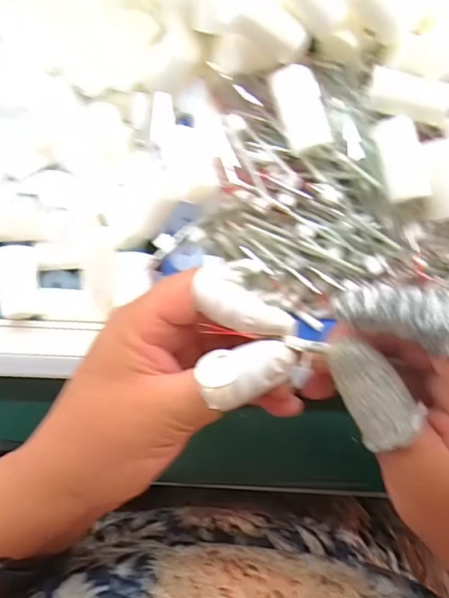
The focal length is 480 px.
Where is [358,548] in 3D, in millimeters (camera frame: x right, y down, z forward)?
(92, 170, 328)

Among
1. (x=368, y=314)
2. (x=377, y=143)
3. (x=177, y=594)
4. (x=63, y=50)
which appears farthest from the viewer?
(x=63, y=50)

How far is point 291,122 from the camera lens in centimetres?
25.1

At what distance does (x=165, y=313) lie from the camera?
0.213 meters

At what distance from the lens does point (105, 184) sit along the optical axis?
12.03 inches

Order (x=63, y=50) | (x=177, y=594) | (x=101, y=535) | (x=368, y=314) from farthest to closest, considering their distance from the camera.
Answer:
(x=101, y=535)
(x=63, y=50)
(x=177, y=594)
(x=368, y=314)

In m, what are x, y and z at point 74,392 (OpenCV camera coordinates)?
(-0.067, 0.042, 0.214)

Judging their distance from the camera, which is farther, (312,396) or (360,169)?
(360,169)

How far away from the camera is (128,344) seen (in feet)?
0.690

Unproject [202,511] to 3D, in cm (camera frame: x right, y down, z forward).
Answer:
(-1.5, 14.1, 32.0)

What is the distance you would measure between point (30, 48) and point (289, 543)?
0.336 metres

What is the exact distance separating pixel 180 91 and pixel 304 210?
0.100 metres

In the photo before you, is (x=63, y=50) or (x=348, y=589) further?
(x=63, y=50)

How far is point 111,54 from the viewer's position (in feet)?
0.894

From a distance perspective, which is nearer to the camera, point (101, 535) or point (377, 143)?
point (377, 143)

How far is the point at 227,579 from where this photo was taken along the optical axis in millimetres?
229

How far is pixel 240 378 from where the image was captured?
203 mm

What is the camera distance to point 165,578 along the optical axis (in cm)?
22.5

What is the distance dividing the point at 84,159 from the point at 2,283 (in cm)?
9.0

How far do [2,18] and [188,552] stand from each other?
1.015 ft

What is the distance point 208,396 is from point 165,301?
0.046m

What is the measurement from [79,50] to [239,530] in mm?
306

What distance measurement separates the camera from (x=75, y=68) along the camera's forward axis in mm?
277
